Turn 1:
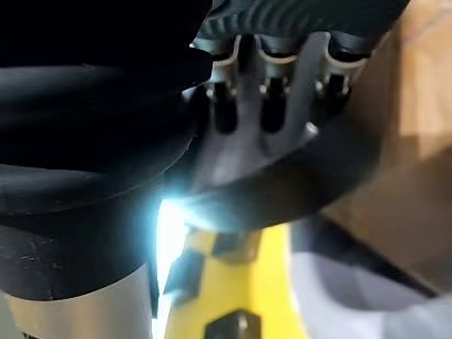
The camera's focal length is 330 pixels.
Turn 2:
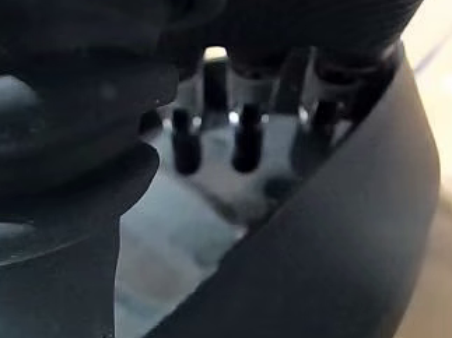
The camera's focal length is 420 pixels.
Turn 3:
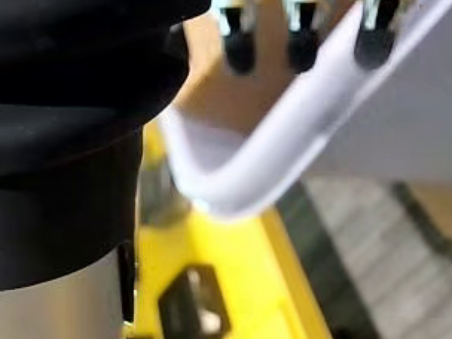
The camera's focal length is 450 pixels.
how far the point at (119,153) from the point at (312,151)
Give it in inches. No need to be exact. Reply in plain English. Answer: Best guess: 9 inches.
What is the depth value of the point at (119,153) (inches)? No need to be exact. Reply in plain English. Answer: 3 inches, roughly.
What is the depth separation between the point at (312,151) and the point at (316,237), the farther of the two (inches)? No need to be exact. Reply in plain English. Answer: About 20 inches.
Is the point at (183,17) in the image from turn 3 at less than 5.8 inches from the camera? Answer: yes
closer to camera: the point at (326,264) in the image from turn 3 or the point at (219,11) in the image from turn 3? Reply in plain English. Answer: The point at (219,11) in the image from turn 3 is closest.
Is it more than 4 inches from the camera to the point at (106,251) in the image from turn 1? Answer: no
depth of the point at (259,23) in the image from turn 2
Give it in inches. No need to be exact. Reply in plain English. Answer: It's roughly 4 inches from the lens.
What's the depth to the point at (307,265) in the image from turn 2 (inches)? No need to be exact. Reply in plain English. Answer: Depth: 4 inches.
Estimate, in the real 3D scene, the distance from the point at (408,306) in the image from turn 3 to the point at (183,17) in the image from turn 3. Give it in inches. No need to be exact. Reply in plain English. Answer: Approximately 27 inches.
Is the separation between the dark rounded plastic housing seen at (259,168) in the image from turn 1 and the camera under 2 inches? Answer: no
